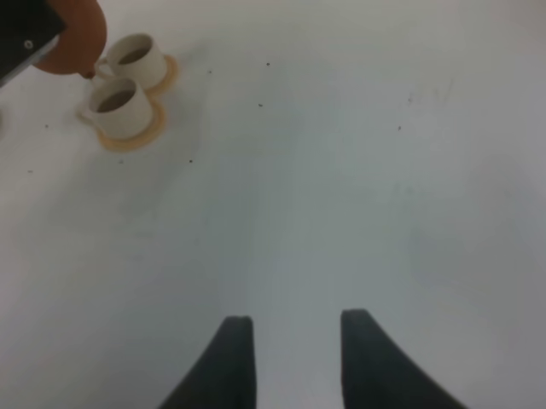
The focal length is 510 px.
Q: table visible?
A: Yes
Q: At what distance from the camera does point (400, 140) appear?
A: It's about 42 cm away.
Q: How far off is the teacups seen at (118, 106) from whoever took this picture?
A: Depth: 50 cm.
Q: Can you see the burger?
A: No
